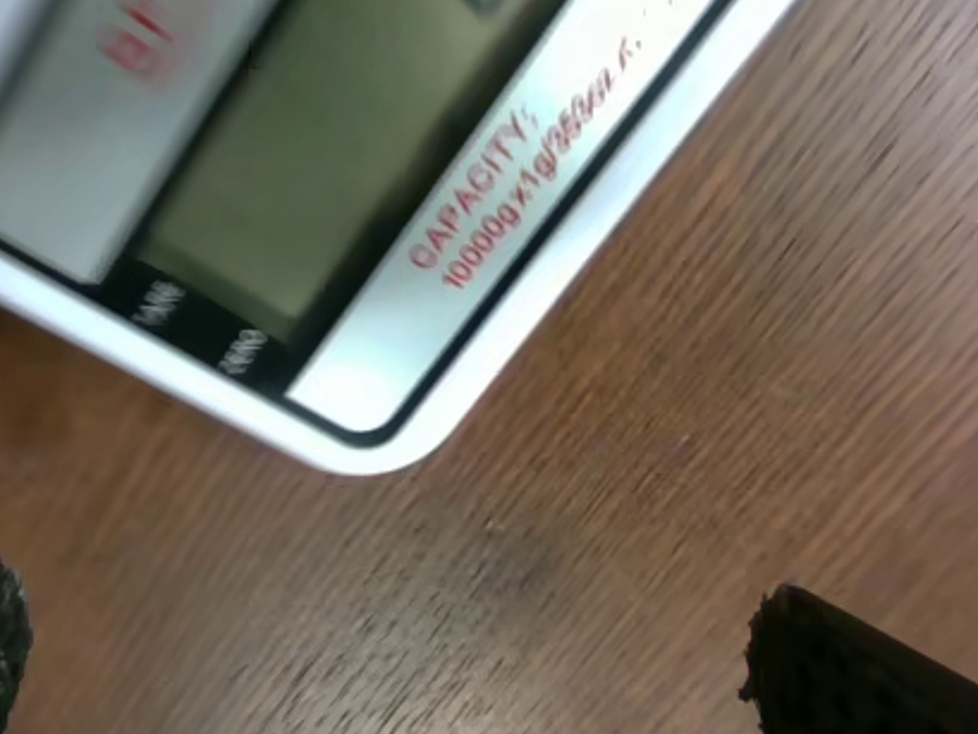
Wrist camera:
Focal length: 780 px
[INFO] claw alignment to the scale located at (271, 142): Left 1.3 centimetres and up 5.6 centimetres
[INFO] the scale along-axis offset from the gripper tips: 1.0 centimetres
